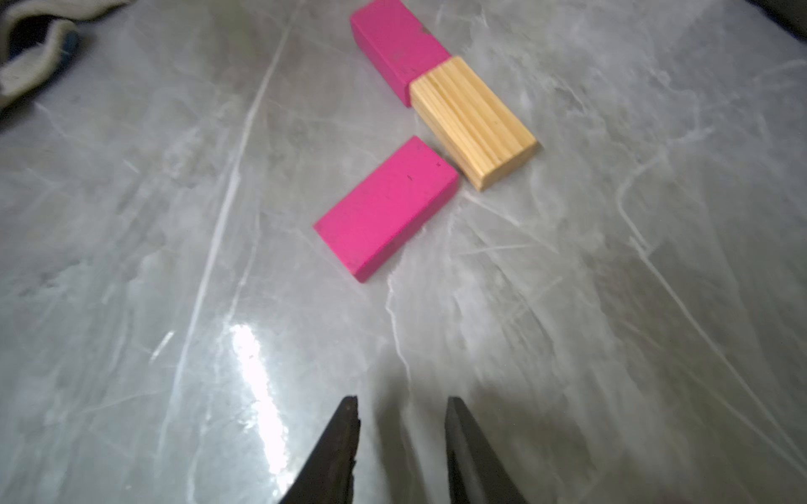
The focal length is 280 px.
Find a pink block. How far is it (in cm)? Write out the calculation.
Position in the image: (365, 228)
Endpoints: (336, 255), (439, 157)
Apparent size = √((439 - 336)² + (255 - 157)²) = 142 px
Physical size ≈ 5.9 cm
Depth = focal length × physical size / apparent size = 280 × 5.9 / 142 = 11.6 cm
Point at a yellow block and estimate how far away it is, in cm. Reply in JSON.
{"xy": [489, 142], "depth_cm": 12.4}
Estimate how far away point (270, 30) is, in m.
0.18
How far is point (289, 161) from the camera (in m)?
0.15
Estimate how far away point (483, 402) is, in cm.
10.6
